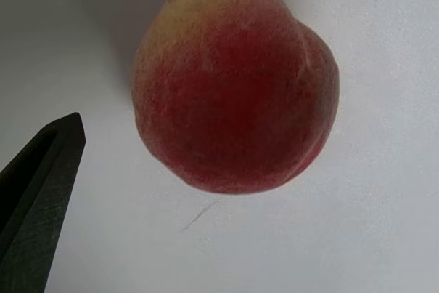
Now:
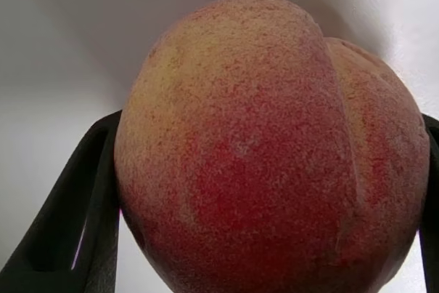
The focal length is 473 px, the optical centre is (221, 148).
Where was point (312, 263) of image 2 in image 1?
[252, 102]
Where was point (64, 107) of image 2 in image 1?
[67, 79]
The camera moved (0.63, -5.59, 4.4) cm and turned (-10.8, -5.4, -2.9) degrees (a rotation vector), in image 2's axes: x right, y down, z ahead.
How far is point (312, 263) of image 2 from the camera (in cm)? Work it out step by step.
In image 1: (252, 102)
Lens distortion: small
With the camera's turn undone = (252, 102) rotated by (10.8, 5.4, 2.9) degrees = (304, 11)
Shift in y = 11 − 263 = -252 px
Pixels from centre = 11 − 148 = -137 px
Depth = (focal length × move down − pixels from centre × move ahead) / shift = (473 × (-5.59) − (-137) × 4.4) / (-252) = (-2644.07 − (-602.8)) / (-252) = -2041.27 / (-252) = 8.1 cm
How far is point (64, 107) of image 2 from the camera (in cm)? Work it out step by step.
In image 1: (67, 79)
Lens distortion: small
With the camera's turn undone = (67, 79) rotated by (10.8, 5.4, 2.9) degrees = (115, -20)
Shift in y = -20 − 107 = -127 px
Pixels from centre = -20 − 148 = -168 px
Depth = (focal length × move down − pixels from centre × move ahead) / shift = (473 × (-5.59) − (-168) × 4.4) / (-127) = (-2644.07 − (-739.2)) / (-127) = -1904.87 / (-127) = 15.0 cm
